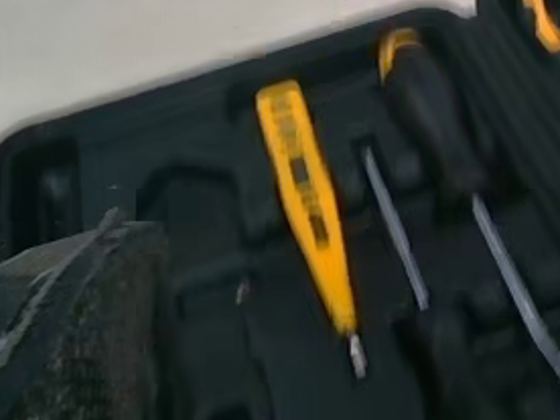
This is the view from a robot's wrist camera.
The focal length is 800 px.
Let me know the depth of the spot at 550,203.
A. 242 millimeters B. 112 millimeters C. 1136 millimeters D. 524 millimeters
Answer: A
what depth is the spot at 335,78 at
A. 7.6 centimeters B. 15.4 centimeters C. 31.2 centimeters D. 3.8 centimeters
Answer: C
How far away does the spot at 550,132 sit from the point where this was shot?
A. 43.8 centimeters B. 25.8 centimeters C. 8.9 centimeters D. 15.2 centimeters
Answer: B
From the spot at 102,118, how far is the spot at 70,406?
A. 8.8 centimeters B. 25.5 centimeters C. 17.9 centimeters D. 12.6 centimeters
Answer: B
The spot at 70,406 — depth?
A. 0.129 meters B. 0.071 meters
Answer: B
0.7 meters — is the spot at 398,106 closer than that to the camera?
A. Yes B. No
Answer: A
